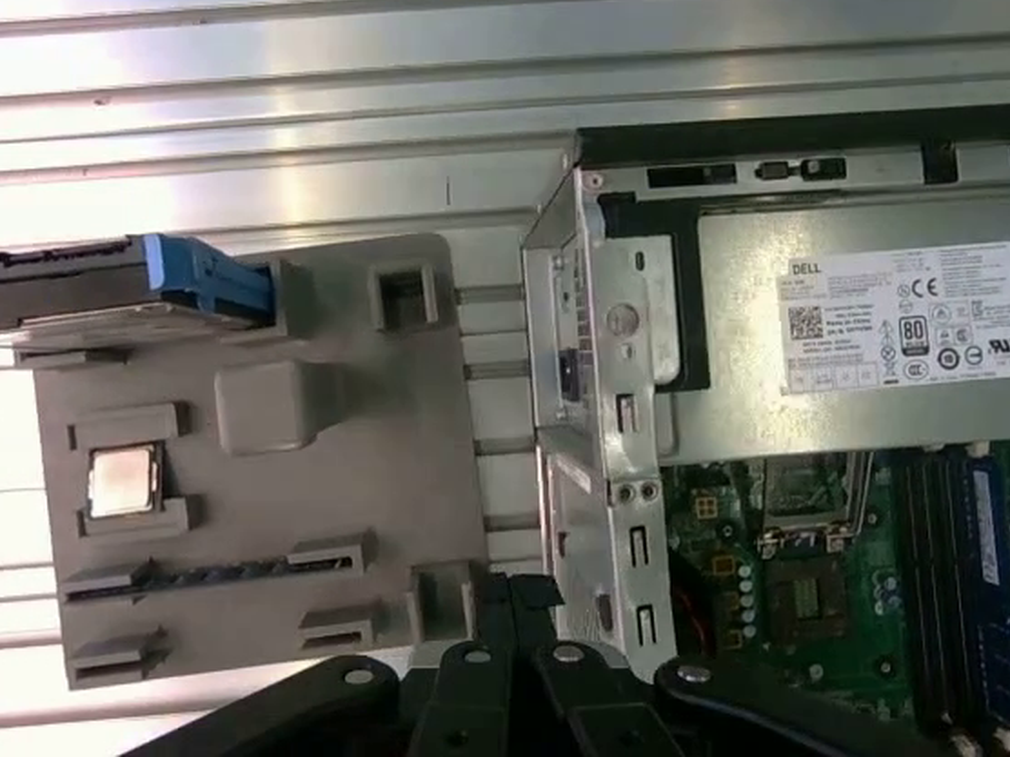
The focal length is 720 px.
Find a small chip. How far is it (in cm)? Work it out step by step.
Position in the image: (124, 474)
Edge pixels: (89, 481), (157, 481)
Span in pixels = 157 - 89 = 68 px
Physical span ≈ 3.4 cm
Depth = focal length * physical span / span in pixels = 720 * 3.4 / 68 = 36.0 cm
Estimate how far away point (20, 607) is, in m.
0.368
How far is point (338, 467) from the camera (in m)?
0.367
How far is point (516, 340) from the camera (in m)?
0.378
